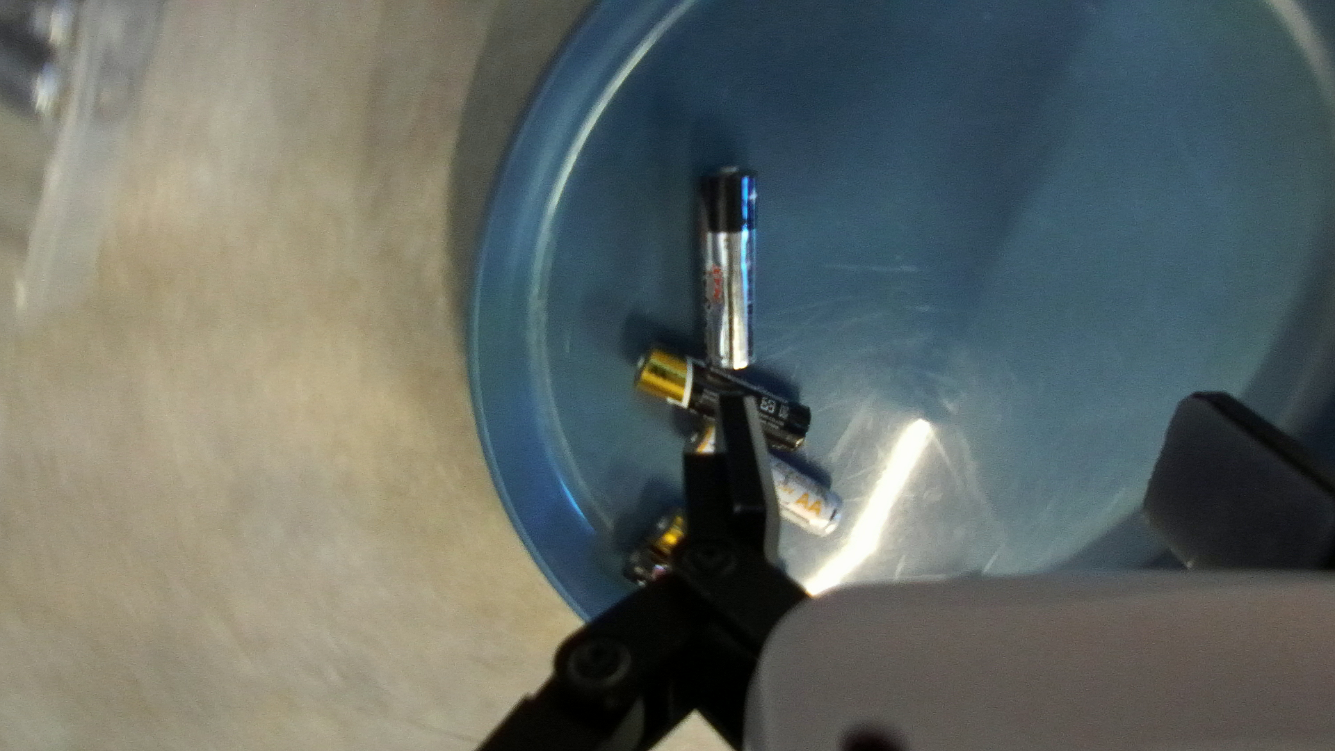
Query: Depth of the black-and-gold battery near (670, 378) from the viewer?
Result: around 19.2 cm
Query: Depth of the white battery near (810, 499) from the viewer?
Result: around 21.2 cm
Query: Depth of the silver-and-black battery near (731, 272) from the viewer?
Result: around 18.7 cm
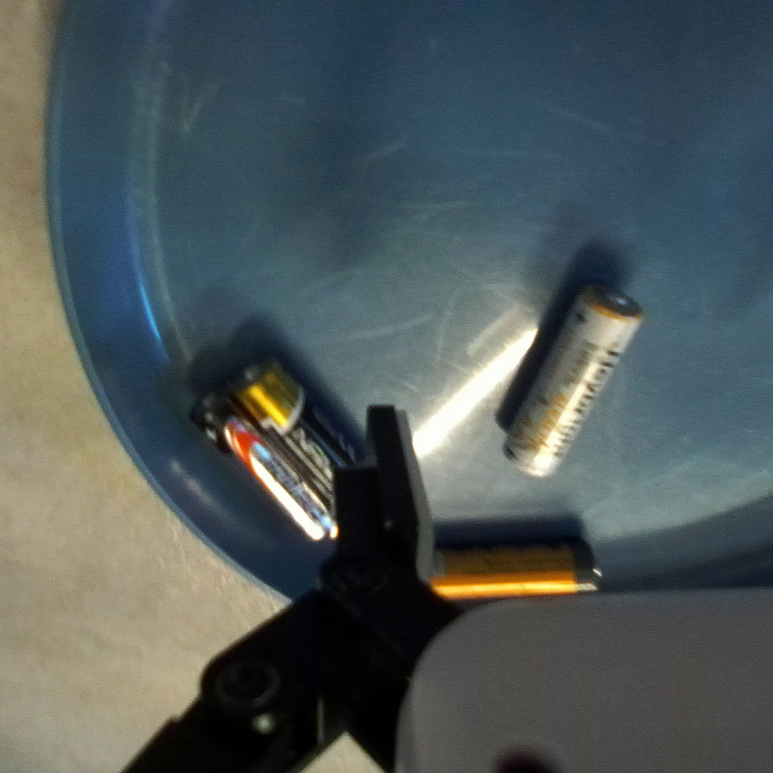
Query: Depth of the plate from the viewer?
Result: around 16.1 cm
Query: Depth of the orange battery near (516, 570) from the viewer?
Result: around 21.5 cm
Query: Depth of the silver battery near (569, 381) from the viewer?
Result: around 17.7 cm
